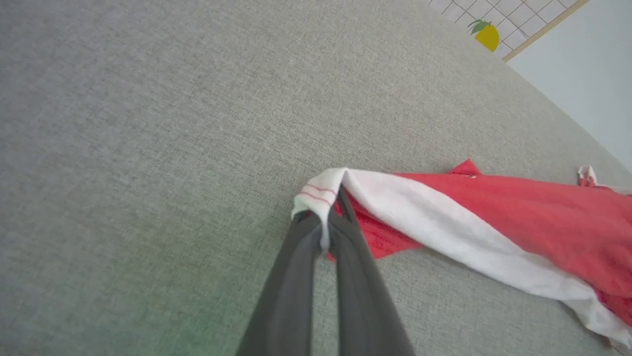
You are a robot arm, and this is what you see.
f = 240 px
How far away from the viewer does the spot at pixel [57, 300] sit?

7.9 cm

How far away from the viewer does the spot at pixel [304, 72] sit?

15.5 cm

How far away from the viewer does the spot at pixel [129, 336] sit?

8.3 cm

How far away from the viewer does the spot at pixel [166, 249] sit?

9.5 cm

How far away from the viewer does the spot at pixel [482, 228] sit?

15.1 cm

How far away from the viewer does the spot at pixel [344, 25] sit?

19.0 cm

